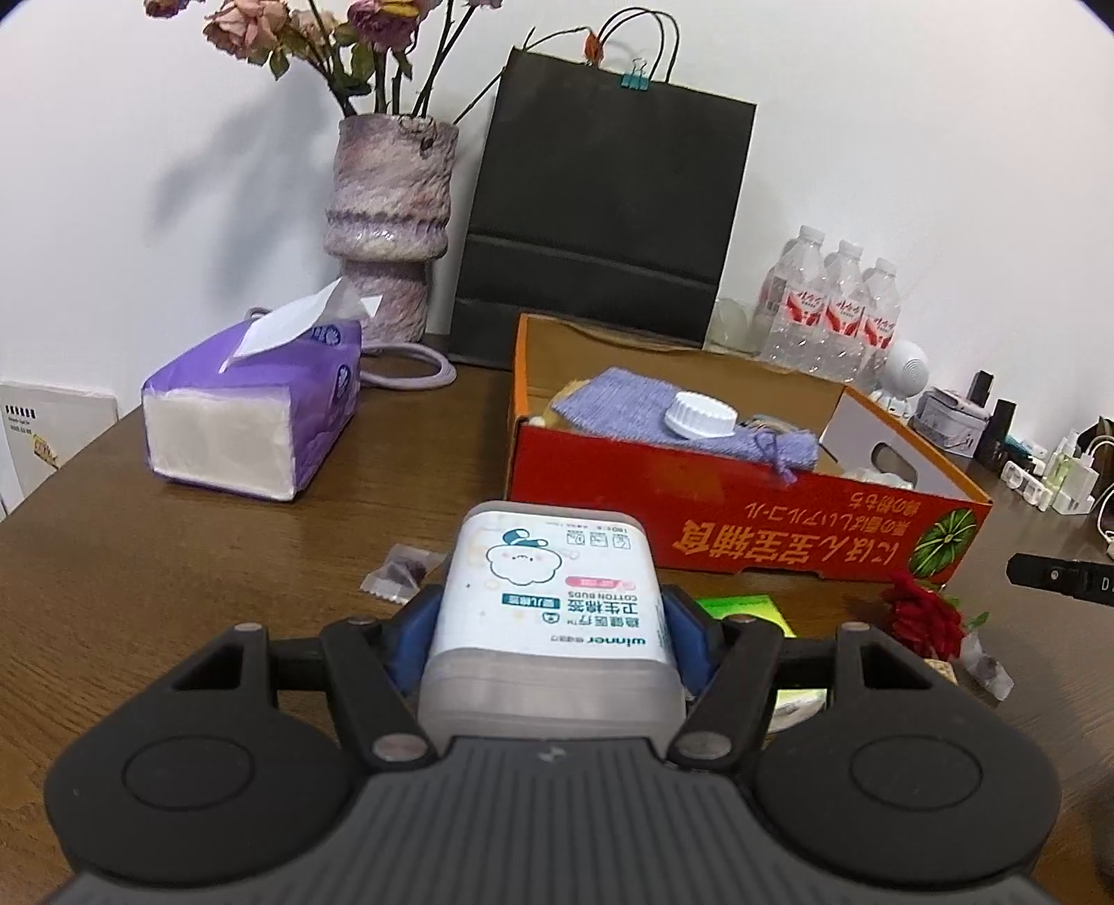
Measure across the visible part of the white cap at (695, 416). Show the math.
True span ≈ 3.7 cm
Endpoints: (669, 407), (733, 430)
Span in the image = √((733 - 669)² + (430 - 407)²) = 68 px
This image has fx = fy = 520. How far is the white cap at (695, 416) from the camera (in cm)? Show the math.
Distance = focal length · true span / span in the image = 520 · 3.7 / 68 = 28.3 cm
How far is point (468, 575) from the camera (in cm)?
12.5
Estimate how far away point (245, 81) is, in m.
0.443
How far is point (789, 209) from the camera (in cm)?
55.5
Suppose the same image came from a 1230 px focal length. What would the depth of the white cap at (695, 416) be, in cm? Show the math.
Distance = focal length · true span / span in the image = 1230 · 3.7 / 68 = 66.9 cm
